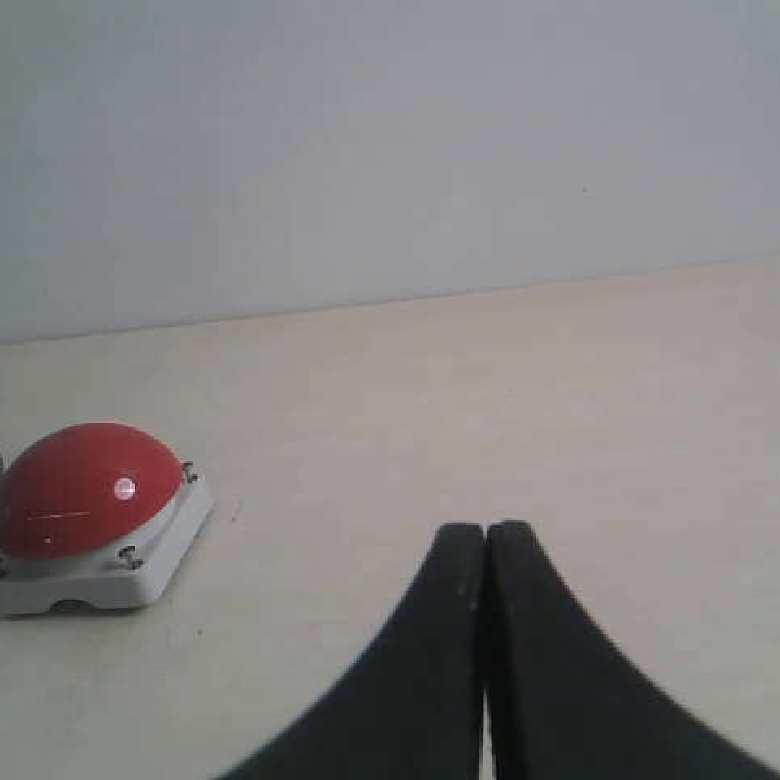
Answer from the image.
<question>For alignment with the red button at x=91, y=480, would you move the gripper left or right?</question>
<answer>Left</answer>
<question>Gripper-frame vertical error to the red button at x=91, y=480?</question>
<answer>11.6 centimeters down</answer>
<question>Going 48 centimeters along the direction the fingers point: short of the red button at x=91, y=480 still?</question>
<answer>Nope</answer>
